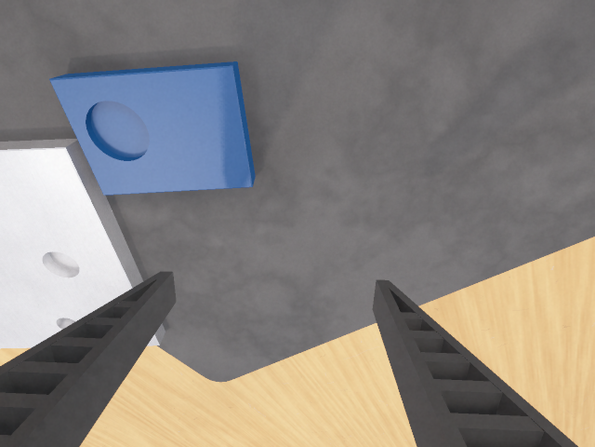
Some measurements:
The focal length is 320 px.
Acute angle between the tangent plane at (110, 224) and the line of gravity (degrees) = 0
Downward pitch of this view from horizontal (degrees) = 56
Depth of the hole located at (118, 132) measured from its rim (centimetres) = 0.4
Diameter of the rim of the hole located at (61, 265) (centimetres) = 1.9
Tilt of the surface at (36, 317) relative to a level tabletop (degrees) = 0
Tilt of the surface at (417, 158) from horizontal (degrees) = 0
